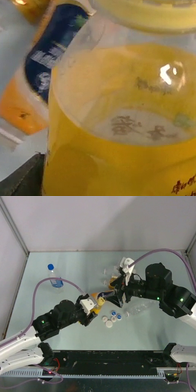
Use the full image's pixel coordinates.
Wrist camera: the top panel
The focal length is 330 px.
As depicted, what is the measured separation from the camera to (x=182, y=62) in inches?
3.51

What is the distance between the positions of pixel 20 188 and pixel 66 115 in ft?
0.091

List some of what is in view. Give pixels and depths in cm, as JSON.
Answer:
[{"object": "orange-yellow bottle", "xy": [132, 166], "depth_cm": 9.4}]

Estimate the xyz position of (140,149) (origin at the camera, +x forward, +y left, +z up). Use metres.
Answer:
(0.092, -0.012, -0.015)

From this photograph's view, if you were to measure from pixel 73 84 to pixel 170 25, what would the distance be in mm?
32

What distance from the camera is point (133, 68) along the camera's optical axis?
0.090 meters

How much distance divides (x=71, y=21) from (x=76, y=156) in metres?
0.264

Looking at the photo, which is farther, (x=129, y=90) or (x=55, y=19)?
(x=55, y=19)

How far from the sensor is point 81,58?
9.7cm

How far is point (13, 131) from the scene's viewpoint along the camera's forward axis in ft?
1.080

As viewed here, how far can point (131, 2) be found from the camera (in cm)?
8.4

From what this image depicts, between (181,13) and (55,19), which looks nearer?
(181,13)

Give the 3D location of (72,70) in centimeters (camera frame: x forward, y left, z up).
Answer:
(9.8, 0.7, 0.8)

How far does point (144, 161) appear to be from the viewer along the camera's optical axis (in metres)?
0.093

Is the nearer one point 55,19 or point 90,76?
point 90,76

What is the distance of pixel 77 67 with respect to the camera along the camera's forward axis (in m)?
0.097

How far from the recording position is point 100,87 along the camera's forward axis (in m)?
0.093

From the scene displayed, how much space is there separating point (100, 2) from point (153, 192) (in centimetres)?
5.8
